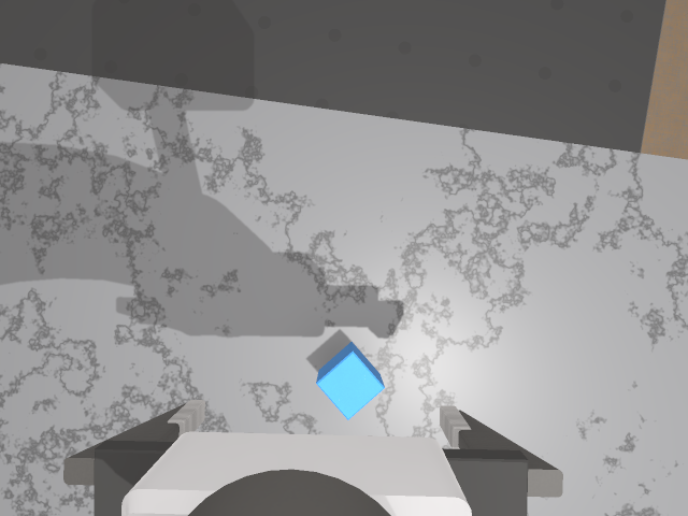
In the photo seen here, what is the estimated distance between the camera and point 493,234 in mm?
231

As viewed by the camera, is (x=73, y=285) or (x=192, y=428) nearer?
(x=192, y=428)

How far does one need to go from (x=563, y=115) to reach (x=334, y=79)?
0.14 metres

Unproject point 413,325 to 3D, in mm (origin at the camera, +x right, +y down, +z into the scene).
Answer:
(43, 42, 230)

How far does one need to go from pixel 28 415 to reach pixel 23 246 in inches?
4.09

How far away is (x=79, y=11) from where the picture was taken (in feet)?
0.76

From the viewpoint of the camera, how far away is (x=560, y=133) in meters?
0.23

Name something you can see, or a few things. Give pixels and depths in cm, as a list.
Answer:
- block [349,381]: 20.3 cm

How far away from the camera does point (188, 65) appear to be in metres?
0.23

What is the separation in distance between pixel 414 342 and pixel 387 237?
0.07 m

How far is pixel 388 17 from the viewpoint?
0.23m

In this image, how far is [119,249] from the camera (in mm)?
230

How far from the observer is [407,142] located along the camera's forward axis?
232 millimetres

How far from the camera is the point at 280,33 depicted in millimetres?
233

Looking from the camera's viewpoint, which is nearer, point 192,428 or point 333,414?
point 192,428

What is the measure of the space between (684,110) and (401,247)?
136.1cm

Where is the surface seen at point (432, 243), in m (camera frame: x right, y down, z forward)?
(0.055, -0.009, 0.231)
